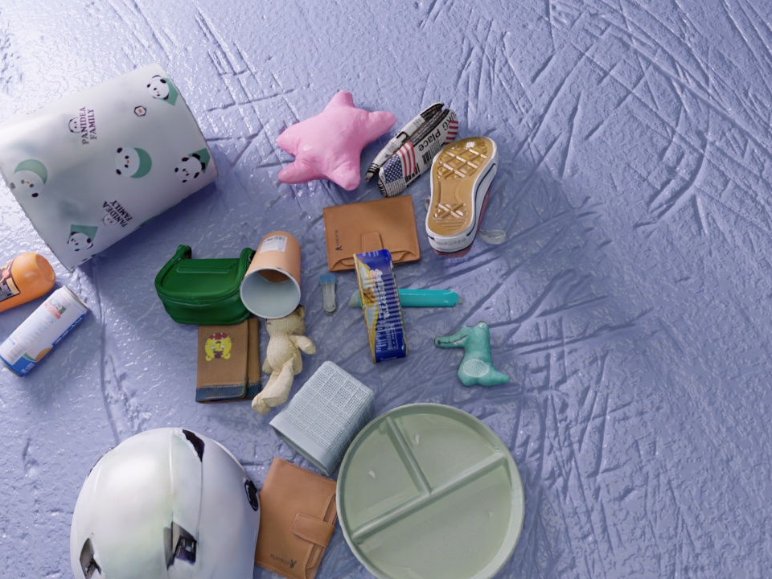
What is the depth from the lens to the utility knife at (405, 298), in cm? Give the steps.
Edge pixels: (350, 297), (460, 297)
True size across the line of sight ≈ 15.1 cm
Apparent size = 460 − 350 = 110 px
Focal length ≈ 740 px
Distance = focal length × true size ÷ apparent size = 740 × 15.1 ÷ 110 = 101.6 cm
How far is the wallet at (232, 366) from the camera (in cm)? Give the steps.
Edge pixels: (229, 325), (228, 402)
True size across the line of sight ≈ 10.5 cm
Apparent size = √((229 − 228)² + (402 − 325)²) = 77 px
Distance = focal length × true size ÷ apparent size = 740 × 10.5 ÷ 77 = 100.9 cm
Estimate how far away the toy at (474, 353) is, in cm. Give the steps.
Edge pixels: (464, 325), (489, 386)
True size across the line of sight ≈ 8.7 cm
Apparent size = √((489 − 464)² + (386 − 325)²) = 66 px
Distance = focal length × true size ÷ apparent size = 740 × 8.7 ÷ 66 = 97.5 cm
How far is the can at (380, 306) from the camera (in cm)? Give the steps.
Edge pixels: (371, 251), (391, 359)
True size across the line of sight ≈ 14.6 cm
Apparent size = √((391 − 371)² + (359 − 251)²) = 110 px
Distance = focal length × true size ÷ apparent size = 740 × 14.6 ÷ 110 = 98.2 cm
